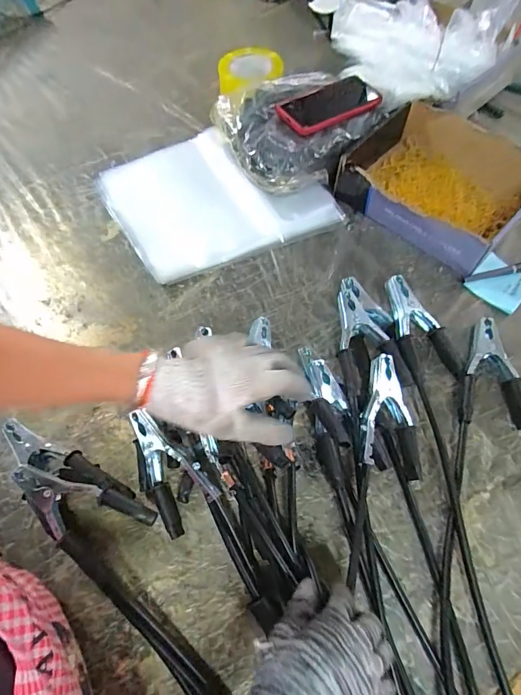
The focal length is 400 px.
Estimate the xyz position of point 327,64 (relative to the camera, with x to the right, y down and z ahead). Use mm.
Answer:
(127, -547, 832)

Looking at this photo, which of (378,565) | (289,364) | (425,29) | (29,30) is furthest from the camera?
(29,30)

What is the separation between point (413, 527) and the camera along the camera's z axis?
442 mm

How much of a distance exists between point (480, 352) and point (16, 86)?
1.00 m

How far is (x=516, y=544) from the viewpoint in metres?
0.43

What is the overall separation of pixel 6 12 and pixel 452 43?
925 millimetres

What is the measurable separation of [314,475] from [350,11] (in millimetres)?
737

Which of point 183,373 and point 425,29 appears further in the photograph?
point 425,29

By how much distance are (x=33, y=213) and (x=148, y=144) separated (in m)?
0.23

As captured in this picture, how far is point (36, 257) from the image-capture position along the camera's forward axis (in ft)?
2.06

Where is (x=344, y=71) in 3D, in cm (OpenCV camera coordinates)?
(13.6, -45.2, 70.7)

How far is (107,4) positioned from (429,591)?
1311 mm

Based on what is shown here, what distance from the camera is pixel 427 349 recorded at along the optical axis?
21.53 inches

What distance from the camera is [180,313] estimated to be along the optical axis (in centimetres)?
57.3

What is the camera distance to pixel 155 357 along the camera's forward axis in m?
0.33

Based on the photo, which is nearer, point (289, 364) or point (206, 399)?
point (206, 399)

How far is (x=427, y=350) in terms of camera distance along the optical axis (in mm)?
545

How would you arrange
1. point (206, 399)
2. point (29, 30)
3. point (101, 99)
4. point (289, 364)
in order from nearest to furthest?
1. point (206, 399)
2. point (289, 364)
3. point (101, 99)
4. point (29, 30)

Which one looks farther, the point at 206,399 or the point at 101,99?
the point at 101,99

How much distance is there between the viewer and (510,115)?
74.4cm

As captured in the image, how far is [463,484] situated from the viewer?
0.47 m

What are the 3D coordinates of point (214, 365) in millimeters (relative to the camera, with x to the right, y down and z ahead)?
(-41, 17, 339)

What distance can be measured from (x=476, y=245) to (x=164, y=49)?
0.77 metres
